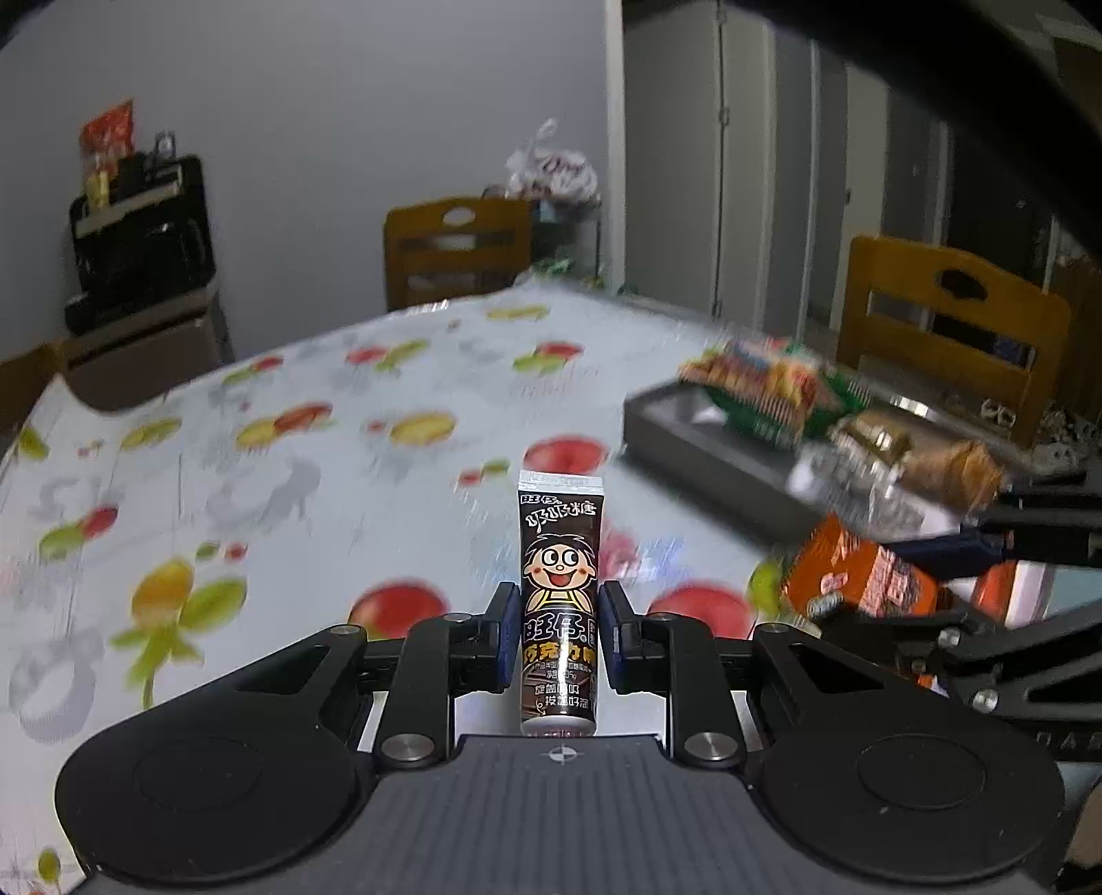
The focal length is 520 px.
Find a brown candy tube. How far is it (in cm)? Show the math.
Location: (560, 593)
Endpoints: (522, 604), (595, 604)
Apparent span = 595 - 522 = 73 px
Actual span ≈ 2.0 cm
Distance = focal length · actual span / apparent span = 520 · 2.0 / 73 = 14.2 cm
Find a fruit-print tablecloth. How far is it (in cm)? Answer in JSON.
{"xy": [276, 482], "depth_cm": 36.1}
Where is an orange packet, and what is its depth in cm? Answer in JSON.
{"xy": [855, 586], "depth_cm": 15.5}
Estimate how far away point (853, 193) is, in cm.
274.1
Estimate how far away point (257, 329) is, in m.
1.267
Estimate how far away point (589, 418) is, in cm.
42.6
